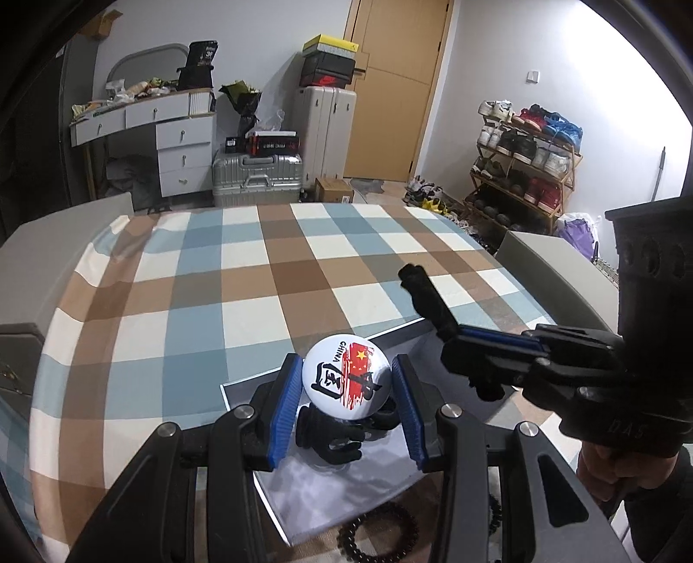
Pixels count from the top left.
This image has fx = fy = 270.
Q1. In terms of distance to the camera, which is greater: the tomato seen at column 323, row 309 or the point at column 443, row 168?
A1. not in this picture

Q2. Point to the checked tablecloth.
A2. column 242, row 277

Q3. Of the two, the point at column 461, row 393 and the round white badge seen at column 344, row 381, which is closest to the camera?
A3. the round white badge seen at column 344, row 381

